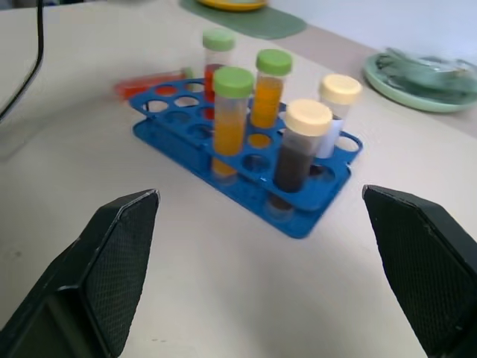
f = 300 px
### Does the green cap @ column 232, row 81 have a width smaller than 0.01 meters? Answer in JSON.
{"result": false}

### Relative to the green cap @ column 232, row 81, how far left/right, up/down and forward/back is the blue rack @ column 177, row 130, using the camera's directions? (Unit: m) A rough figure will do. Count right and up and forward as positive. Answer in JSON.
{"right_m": -0.06, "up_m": -0.03, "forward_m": 0.07}

